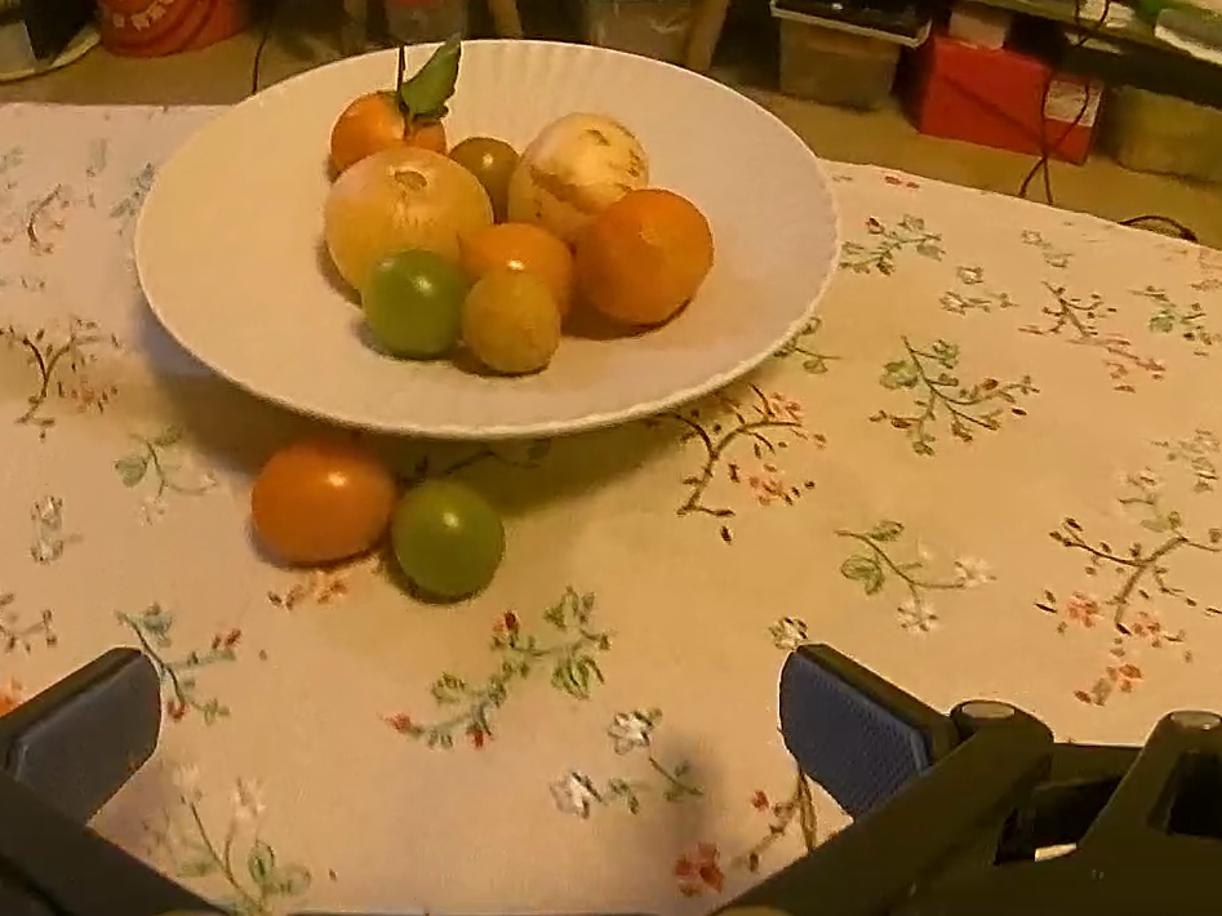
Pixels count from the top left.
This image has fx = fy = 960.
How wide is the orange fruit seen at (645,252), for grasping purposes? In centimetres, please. 3.9 cm
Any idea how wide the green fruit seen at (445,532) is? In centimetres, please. 2.8 cm
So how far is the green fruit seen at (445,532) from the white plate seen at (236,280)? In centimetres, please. 10.9 cm
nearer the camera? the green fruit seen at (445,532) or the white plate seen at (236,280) the green fruit
